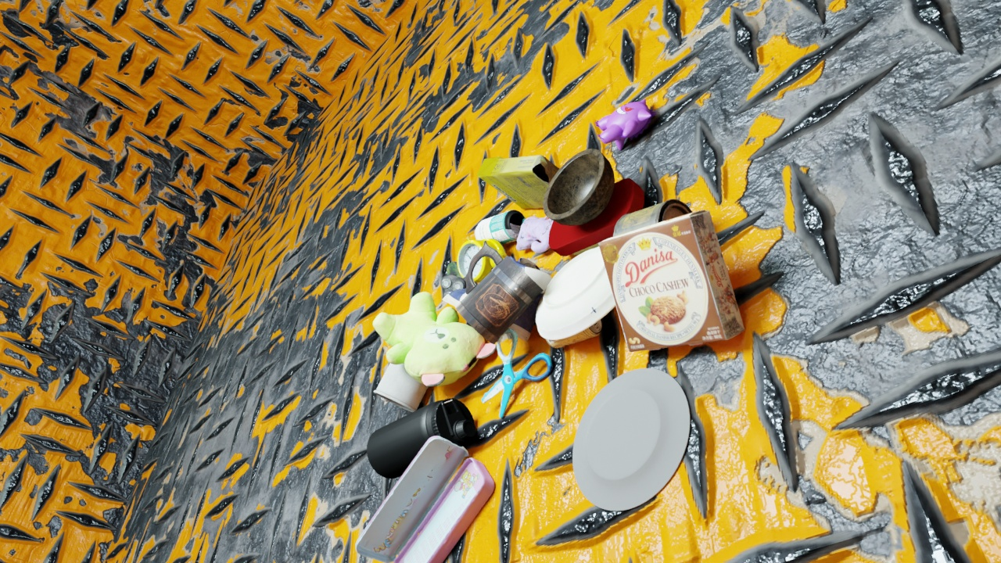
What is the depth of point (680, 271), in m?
0.826
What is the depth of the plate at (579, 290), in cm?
100.9
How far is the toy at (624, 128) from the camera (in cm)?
115.3
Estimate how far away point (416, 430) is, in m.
1.087
